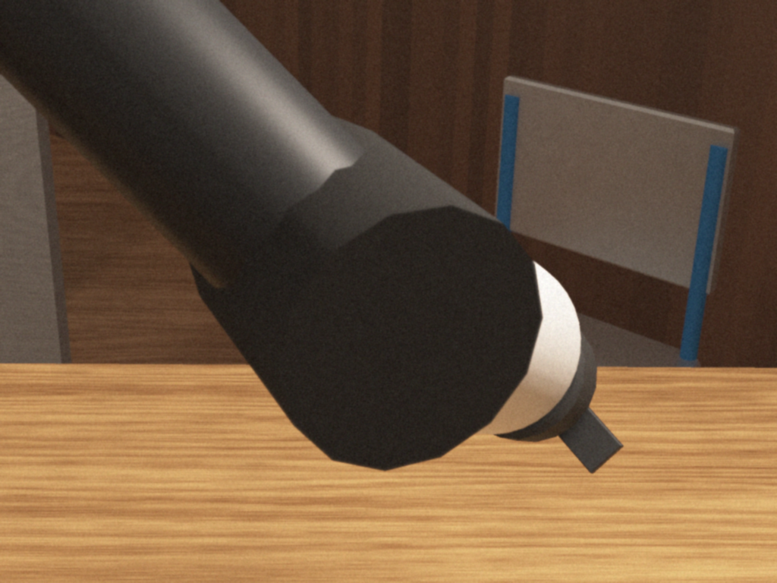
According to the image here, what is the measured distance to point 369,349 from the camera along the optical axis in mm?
307

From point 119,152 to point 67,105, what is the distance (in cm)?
1.9

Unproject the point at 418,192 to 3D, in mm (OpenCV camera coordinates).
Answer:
(8, -25, 307)

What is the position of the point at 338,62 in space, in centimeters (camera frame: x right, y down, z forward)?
(-14.0, -63.5, 332.4)

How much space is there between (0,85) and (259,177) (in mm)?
1676

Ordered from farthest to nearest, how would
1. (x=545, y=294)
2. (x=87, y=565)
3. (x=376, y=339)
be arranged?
(x=87, y=565) → (x=545, y=294) → (x=376, y=339)

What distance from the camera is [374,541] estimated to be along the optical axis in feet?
2.58

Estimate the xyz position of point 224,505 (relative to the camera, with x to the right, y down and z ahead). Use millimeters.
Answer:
(-111, 146, 817)

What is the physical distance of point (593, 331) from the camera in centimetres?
203.5

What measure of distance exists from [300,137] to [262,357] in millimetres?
60

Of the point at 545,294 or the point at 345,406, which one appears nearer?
the point at 345,406

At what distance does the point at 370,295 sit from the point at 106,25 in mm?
98

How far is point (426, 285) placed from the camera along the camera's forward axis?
30.6cm

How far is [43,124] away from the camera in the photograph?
1936mm

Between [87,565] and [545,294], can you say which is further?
[87,565]

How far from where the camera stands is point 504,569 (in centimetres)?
76.2

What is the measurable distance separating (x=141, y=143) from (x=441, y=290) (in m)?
0.09

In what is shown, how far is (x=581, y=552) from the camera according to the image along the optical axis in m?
0.78

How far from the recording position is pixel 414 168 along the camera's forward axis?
1.101 ft

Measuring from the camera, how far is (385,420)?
31.8 cm

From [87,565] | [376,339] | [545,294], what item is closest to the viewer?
[376,339]

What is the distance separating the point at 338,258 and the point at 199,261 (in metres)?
0.06
